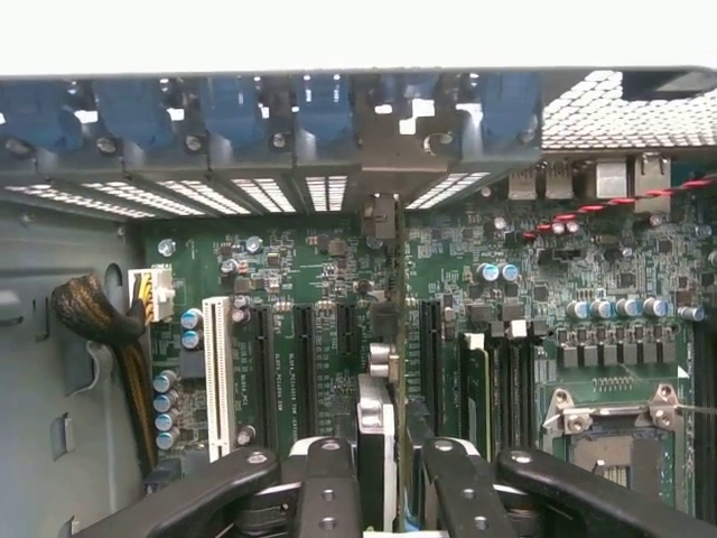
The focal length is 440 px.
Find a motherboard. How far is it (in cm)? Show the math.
Position in the image: (551, 314)
Endpoints: (174, 303), (693, 353)
Size in pixels = √((693 - 174)² + (353 - 303)²) = 521 px
True size ≈ 26.5 cm
Distance from the camera = focal length × true size / size in pixels = 440 × 26.5 / 521 = 22.4 cm
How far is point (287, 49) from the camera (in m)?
0.066
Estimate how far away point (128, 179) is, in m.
0.114
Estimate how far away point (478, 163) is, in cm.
11.1
